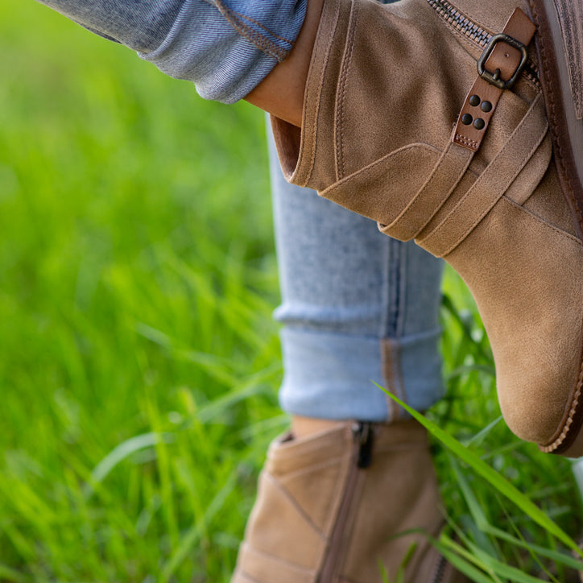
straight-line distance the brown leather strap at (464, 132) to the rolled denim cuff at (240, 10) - 0.13 m.
